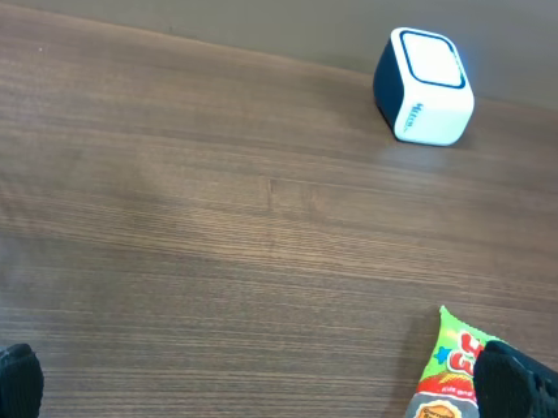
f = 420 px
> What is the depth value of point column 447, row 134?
About 49.4 centimeters
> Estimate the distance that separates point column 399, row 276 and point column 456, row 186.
About 16.9 centimeters
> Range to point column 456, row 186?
About 45.1 centimeters
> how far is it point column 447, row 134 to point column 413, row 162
About 6.4 centimeters
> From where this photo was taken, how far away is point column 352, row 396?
About 24.8 centimeters
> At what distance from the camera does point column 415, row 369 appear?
About 27.3 centimeters
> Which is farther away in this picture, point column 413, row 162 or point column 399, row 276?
Point column 413, row 162
